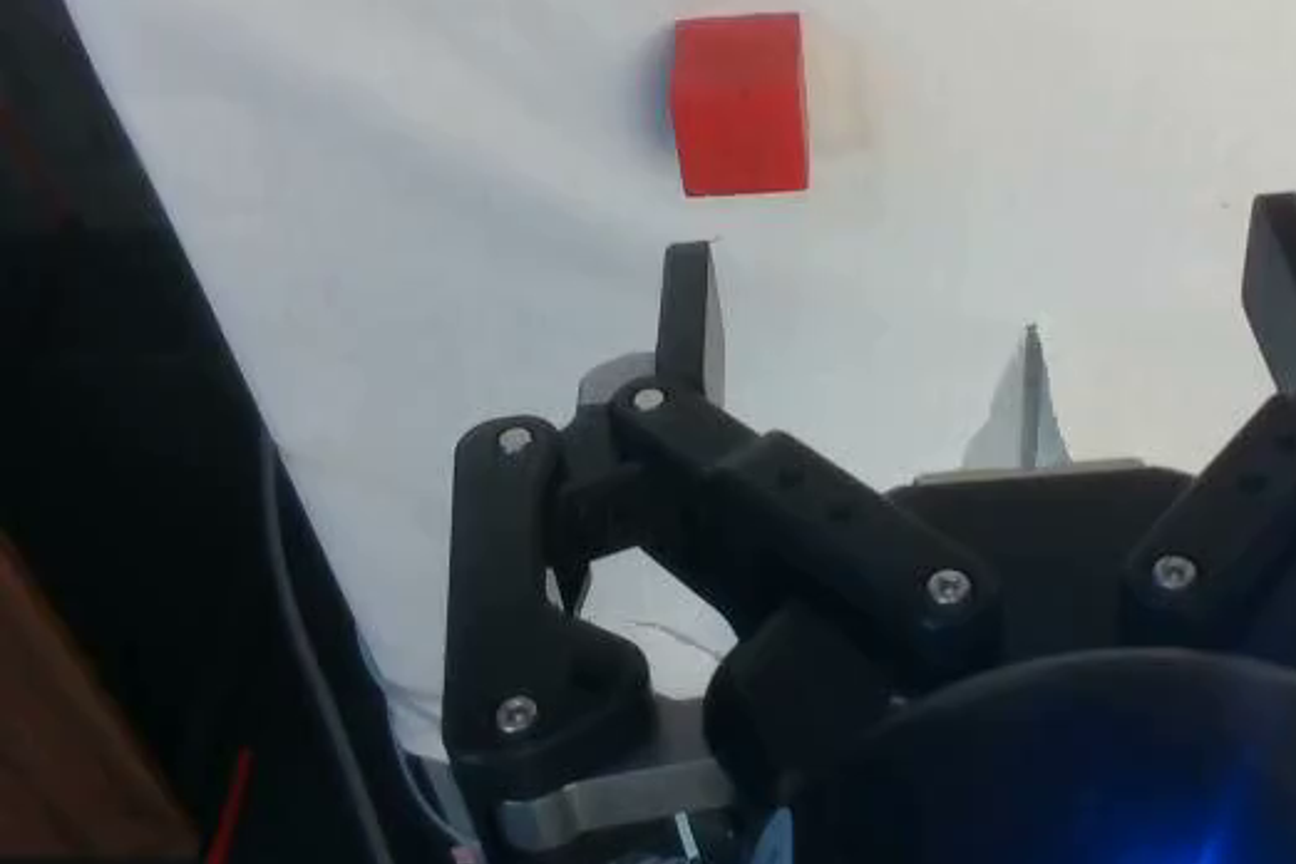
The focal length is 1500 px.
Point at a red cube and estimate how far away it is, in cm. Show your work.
Location: (736, 93)
Edges: (733, 18), (742, 192)
Span in the image = √((742 − 733)² + (192 − 18)²) = 174 px
True span ≈ 6.6 cm
Depth = focal length × true span ÷ span in the image = 1500 × 6.6 ÷ 174 = 56.9 cm
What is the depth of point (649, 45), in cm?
59.9
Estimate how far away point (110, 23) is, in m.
0.598
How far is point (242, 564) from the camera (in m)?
1.259
